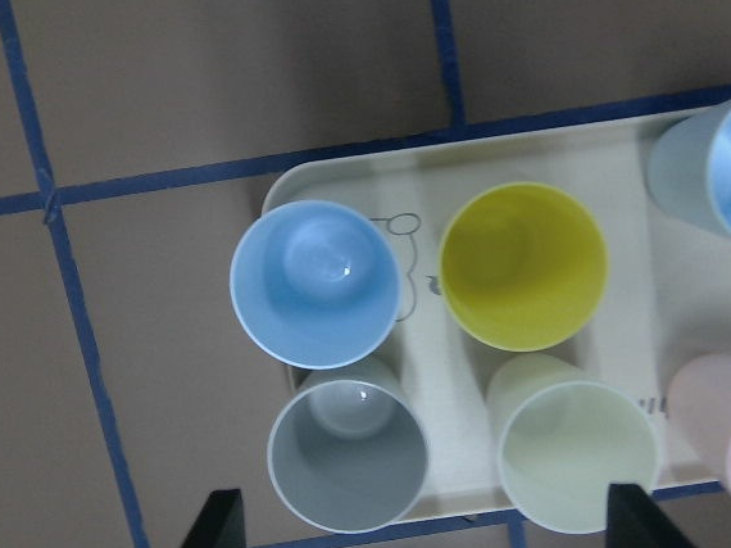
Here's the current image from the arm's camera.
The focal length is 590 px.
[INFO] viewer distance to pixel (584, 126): 31.7 centimeters
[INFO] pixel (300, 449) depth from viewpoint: 30.4 centimeters
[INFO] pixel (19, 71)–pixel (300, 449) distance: 25.1 centimeters
